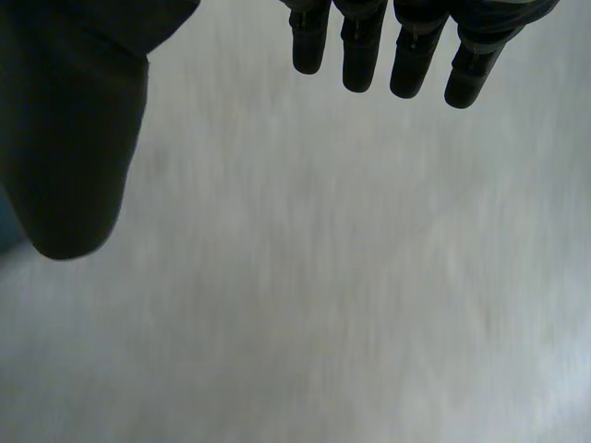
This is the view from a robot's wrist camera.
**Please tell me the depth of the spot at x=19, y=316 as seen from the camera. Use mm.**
625

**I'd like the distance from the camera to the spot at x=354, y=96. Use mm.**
680

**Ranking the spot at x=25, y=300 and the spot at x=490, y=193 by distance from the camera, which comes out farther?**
spot at x=490, y=193

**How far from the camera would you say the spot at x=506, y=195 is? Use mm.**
873

